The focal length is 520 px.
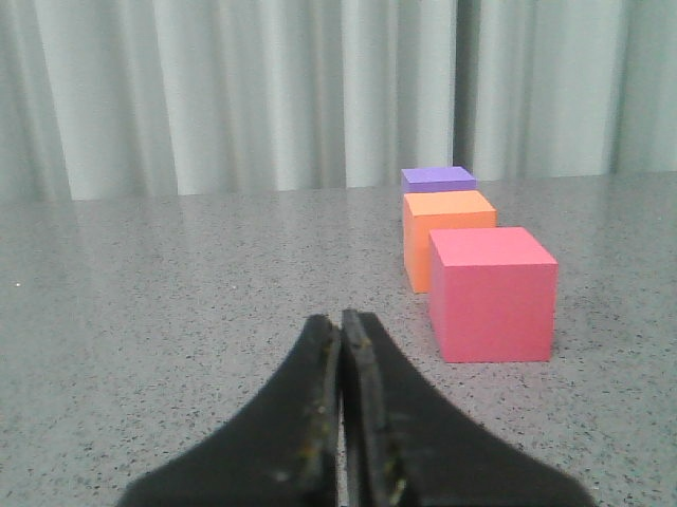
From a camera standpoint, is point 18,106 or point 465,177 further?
point 18,106

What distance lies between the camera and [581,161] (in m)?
0.72

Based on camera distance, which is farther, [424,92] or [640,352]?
[424,92]

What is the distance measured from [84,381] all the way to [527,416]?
0.782 feet

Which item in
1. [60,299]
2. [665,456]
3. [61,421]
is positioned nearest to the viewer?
[665,456]

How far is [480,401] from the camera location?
26.2cm

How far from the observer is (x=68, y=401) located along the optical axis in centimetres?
27.8

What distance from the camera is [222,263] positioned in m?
0.46

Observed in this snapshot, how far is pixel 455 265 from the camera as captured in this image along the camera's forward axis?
27.6cm

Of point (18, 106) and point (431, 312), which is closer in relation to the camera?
point (431, 312)

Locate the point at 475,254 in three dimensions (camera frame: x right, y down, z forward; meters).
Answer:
(0.076, 0.013, 0.289)

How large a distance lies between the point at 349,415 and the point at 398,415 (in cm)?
3.3

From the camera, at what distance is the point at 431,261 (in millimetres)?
325

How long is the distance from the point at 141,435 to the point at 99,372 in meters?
0.07

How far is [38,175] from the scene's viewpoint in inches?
28.55

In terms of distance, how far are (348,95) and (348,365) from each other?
605mm

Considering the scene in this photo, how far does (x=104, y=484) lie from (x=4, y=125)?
2.063ft

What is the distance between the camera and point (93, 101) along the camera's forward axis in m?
0.68

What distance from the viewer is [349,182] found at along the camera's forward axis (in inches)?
28.13

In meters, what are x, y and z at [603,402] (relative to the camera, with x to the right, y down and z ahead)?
(0.129, 0.085, 0.256)

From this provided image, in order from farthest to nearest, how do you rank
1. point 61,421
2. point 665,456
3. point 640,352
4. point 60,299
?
1. point 60,299
2. point 640,352
3. point 61,421
4. point 665,456

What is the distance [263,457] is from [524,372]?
25.1 centimetres

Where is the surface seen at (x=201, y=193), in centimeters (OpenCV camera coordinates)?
(-18.9, -5.0, 71.3)
